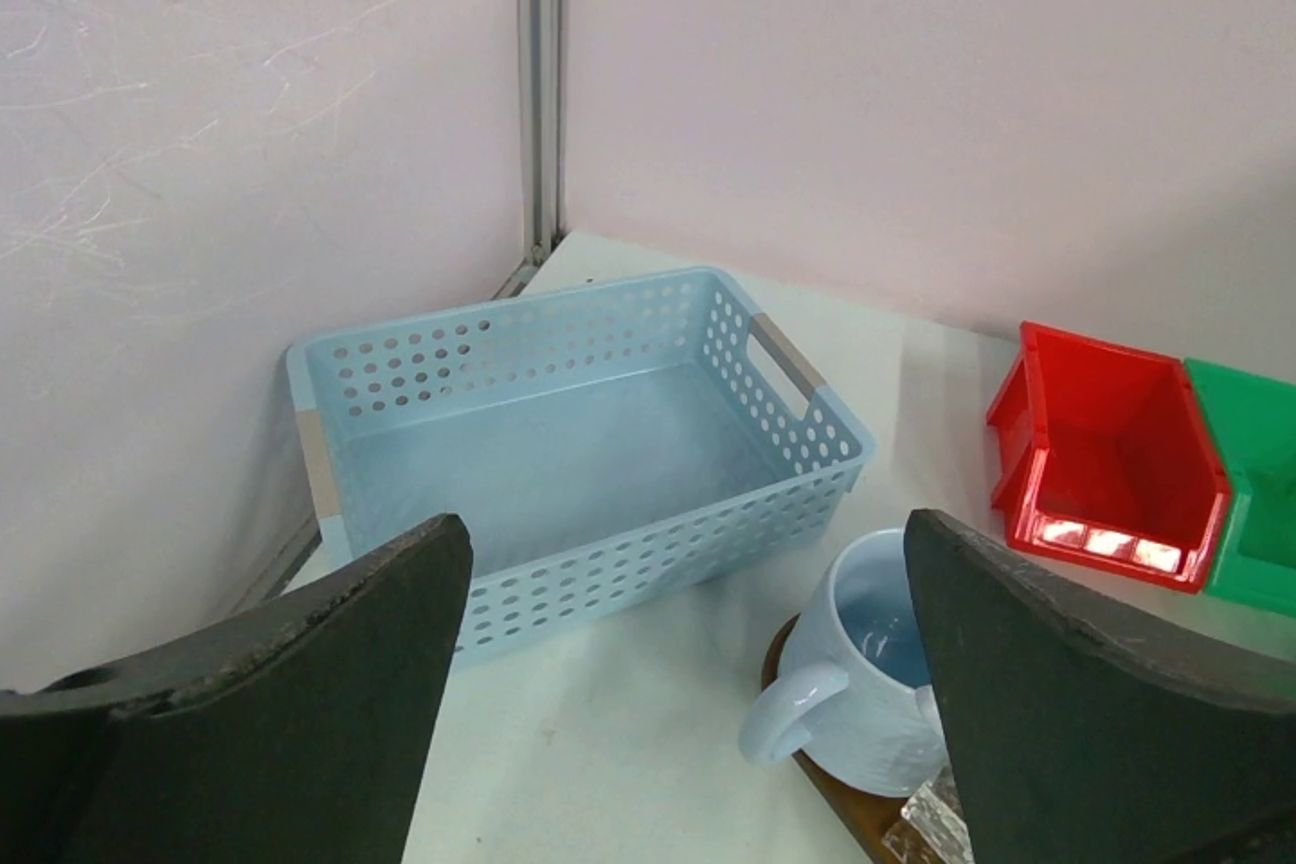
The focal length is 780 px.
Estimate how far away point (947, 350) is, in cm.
68.6
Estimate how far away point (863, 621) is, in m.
0.409
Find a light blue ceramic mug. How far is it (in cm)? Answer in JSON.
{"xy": [843, 710], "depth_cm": 33.4}
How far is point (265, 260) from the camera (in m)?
0.422
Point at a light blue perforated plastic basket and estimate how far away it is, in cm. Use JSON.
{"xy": [573, 414], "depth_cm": 56.1}
